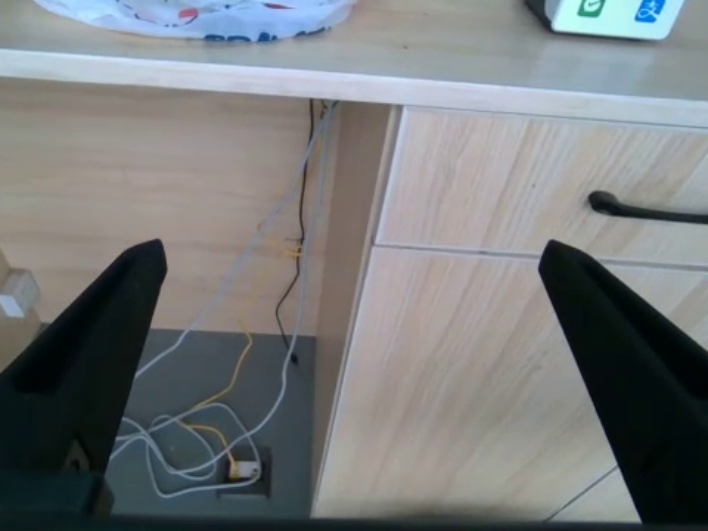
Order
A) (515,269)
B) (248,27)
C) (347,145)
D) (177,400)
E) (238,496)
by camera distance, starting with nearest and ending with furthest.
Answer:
(248,27) < (515,269) < (347,145) < (238,496) < (177,400)

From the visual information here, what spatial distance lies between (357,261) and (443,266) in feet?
0.275

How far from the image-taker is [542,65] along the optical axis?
1.279 ft

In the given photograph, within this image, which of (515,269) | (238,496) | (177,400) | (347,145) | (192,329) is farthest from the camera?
(192,329)

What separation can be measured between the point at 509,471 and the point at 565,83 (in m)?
0.660

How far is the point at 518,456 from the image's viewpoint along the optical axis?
2.586 ft

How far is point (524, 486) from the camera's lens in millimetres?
870

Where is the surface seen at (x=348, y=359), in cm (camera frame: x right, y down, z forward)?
(-0.6, 11.2, 58.8)

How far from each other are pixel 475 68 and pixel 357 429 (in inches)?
20.37

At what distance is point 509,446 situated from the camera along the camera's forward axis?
29.95 inches

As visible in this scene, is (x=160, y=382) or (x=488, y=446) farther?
(x=160, y=382)

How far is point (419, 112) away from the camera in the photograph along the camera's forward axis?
0.367 metres

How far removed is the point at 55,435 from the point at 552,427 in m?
0.750

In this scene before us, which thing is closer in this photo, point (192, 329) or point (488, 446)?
point (488, 446)

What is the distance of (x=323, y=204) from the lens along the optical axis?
1.042 m

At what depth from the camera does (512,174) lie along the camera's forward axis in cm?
41.0

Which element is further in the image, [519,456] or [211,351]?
[211,351]

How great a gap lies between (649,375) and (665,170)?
0.388 meters

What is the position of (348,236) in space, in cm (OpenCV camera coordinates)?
(-0.7, -3.2, 58.9)

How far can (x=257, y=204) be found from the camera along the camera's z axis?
3.415 ft

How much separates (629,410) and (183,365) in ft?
4.202

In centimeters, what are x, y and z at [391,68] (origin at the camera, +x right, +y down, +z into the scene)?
(2.6, -13.8, 35.7)

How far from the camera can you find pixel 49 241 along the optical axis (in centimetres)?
110.5
